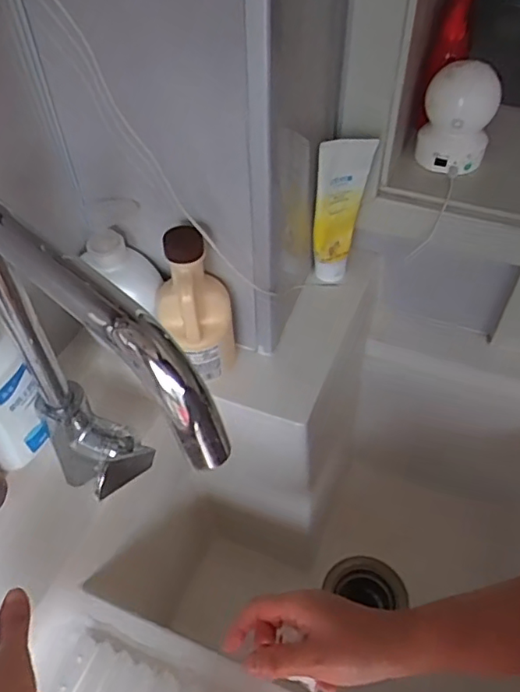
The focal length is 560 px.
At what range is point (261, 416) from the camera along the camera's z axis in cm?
57.2

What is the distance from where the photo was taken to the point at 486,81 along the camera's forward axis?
615 mm

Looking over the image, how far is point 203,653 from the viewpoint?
1.570 ft

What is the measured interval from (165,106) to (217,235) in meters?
0.121

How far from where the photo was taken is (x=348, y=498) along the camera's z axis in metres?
0.807

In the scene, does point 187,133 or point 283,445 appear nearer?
point 187,133

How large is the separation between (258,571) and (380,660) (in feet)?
1.257

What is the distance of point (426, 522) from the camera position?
0.787 meters

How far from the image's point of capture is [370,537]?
0.788 meters

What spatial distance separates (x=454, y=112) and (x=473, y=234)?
0.137 metres

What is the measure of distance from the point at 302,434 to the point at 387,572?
1.054 ft

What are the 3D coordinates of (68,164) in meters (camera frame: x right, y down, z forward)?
(-0.168, -0.159, 0.489)

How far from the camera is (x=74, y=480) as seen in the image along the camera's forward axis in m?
0.561

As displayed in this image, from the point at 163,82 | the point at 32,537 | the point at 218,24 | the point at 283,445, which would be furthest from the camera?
the point at 32,537

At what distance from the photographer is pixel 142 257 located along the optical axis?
567mm

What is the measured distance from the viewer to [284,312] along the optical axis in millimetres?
589

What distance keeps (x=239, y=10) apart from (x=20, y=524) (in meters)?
0.584

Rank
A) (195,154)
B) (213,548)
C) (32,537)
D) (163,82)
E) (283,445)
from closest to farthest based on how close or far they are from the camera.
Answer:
1. (163,82)
2. (195,154)
3. (283,445)
4. (32,537)
5. (213,548)

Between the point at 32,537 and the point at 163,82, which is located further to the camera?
the point at 32,537

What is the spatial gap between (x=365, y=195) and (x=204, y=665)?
1.665 ft

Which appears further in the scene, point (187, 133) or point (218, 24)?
point (187, 133)

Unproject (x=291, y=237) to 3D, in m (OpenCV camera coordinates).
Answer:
(0.037, -0.126, 0.650)

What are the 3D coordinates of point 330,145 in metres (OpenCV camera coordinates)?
(0.070, -0.200, 0.558)
